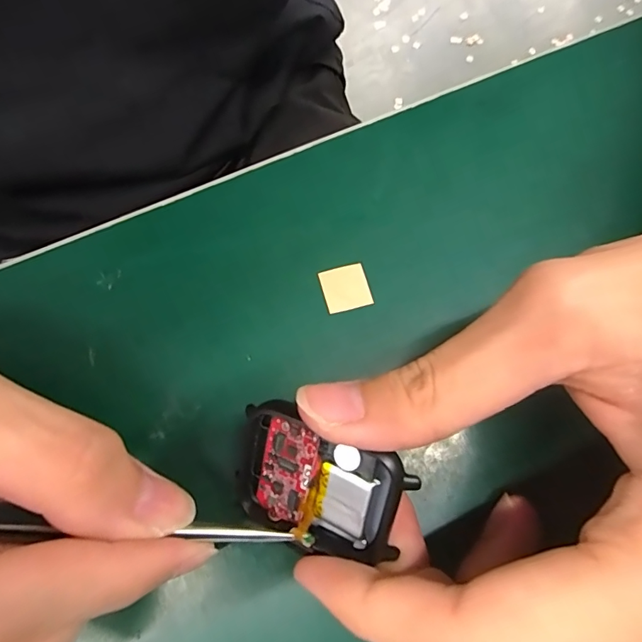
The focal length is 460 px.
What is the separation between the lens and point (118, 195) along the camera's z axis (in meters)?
0.338

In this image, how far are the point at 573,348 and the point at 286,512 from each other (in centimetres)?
8.5

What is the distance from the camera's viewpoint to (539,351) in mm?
100

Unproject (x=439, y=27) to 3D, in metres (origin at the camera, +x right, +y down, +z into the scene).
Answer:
(0.293, -0.729, 1.145)

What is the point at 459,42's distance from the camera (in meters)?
1.135

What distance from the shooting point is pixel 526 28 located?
1162 mm

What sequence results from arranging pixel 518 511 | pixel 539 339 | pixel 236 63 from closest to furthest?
pixel 539 339 < pixel 518 511 < pixel 236 63

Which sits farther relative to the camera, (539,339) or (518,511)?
(518,511)

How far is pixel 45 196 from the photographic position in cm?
32.5

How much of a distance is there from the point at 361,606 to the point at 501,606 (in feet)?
0.105

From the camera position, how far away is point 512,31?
3.800 ft

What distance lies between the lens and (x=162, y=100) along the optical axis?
307 millimetres

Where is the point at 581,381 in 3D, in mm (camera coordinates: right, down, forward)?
(57, 13, 101)

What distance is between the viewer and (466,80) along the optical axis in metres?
1.081

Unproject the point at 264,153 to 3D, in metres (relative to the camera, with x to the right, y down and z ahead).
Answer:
(-0.044, -0.129, 0.355)

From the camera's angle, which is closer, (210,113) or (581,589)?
(581,589)

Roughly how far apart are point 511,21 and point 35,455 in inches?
56.80

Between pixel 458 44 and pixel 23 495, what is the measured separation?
1322mm

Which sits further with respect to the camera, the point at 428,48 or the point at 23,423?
the point at 428,48

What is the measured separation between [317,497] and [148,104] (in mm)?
289

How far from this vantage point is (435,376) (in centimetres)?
10.6

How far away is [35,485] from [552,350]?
11.3 centimetres

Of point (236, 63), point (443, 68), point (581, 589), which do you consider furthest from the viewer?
point (443, 68)
